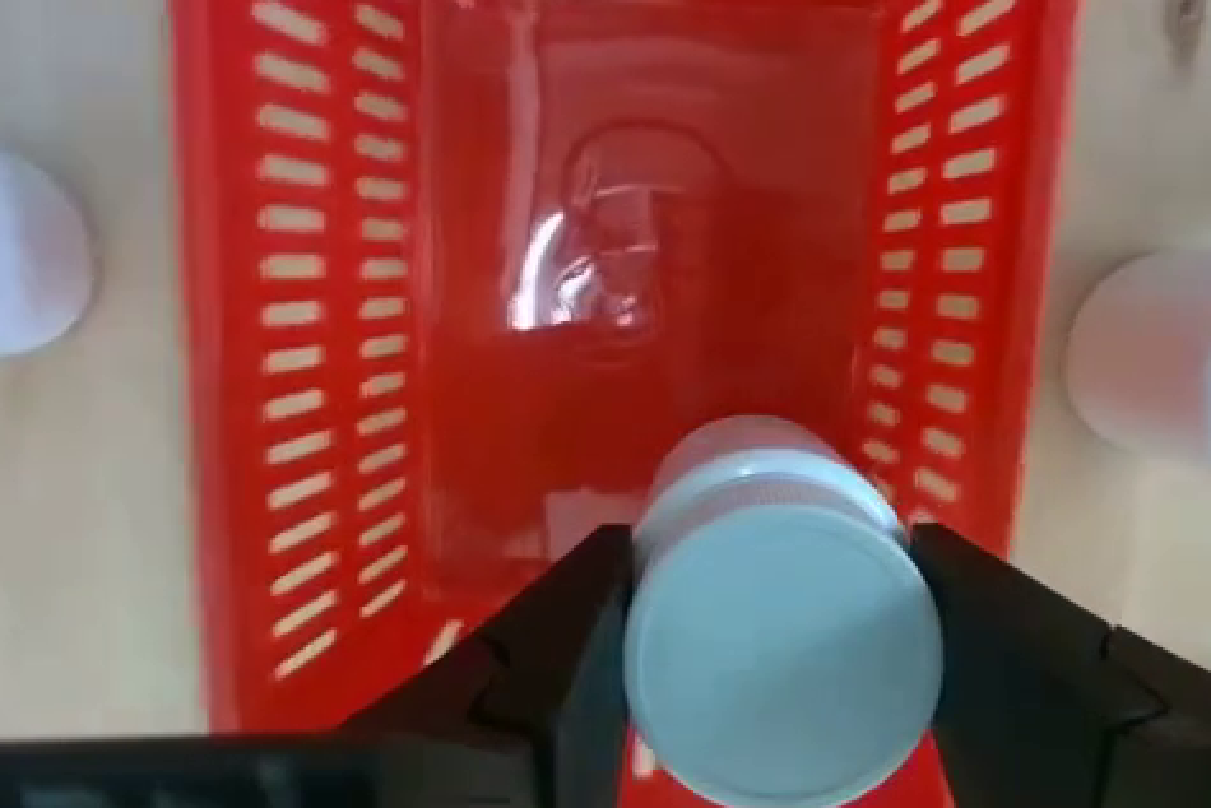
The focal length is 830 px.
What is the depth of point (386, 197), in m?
0.149
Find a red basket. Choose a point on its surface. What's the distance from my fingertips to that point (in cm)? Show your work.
Where the fingertips would meet: pixel (789, 568), depth ~ 10.9 cm
Red basket: pixel (597, 212), depth ~ 16.3 cm
Forward = object depth - fingertip depth = 16.3 - 10.9 = 5.4 cm
Right of the fingertips ~ -3.2 cm
Down from the fingertips ~ -6.0 cm
Straight-line distance = sqrt(forward**2 + right**2 + down**2) = sqrt(5.4**2 + (-3.2)**2 + (-6.0)**2) = 8.7 cm
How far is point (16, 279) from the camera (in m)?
0.146
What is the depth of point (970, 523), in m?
0.129
